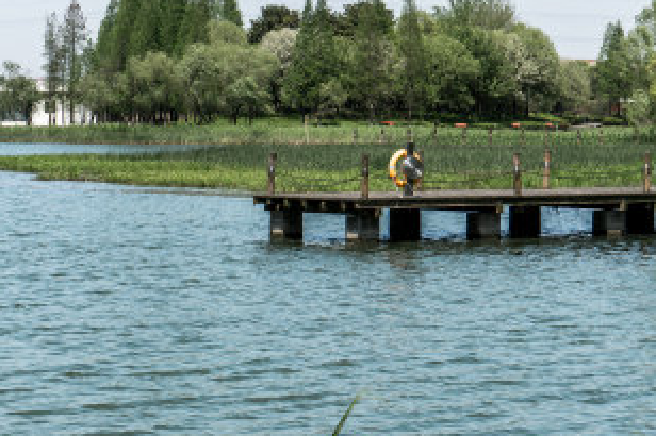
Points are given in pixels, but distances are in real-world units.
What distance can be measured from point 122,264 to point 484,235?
41.5 feet

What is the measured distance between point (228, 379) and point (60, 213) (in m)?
37.7

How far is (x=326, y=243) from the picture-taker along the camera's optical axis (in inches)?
1720

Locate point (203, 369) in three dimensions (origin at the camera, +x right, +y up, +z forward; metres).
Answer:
(-2.09, -2.54, 22.29)

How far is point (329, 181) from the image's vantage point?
57143 millimetres

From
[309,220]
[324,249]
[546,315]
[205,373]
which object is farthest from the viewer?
[309,220]

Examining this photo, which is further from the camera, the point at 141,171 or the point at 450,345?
the point at 141,171

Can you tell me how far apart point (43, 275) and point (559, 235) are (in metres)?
19.0

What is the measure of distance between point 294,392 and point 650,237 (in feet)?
93.2

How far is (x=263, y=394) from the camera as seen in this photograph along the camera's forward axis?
2003cm

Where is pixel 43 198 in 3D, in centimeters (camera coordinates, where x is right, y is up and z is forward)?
(-1423, 96, 6641)

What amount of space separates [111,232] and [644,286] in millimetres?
22187

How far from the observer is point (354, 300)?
30710 mm

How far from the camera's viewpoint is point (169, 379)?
2135 centimetres

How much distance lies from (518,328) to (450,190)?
21480 millimetres

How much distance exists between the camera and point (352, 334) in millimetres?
25838

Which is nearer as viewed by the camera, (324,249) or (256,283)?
(256,283)

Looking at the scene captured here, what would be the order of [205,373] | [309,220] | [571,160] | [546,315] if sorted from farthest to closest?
[571,160]
[309,220]
[546,315]
[205,373]

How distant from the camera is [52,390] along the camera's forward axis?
66.9ft

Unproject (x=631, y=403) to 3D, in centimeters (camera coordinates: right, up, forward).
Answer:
(436, -266, 1908)

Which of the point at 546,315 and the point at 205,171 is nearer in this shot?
the point at 546,315

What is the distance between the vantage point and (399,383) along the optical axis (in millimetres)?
20796

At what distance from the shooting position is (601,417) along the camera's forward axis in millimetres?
18114
